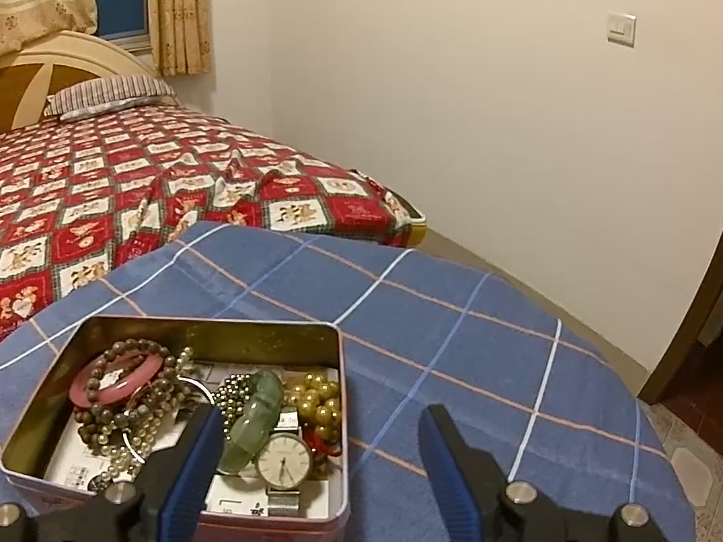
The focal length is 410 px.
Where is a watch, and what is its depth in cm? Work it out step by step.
Pixel: (285, 460)
Edge pixels: (259, 474), (309, 474)
Apparent size = 309 - 259 = 50 px
Actual size ≈ 2.7 cm
Depth = focal length · actual size / apparent size = 410 · 2.7 / 50 = 22.1 cm
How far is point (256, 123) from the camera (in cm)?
244.1
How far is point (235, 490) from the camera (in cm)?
22.7
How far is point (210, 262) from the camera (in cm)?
41.5
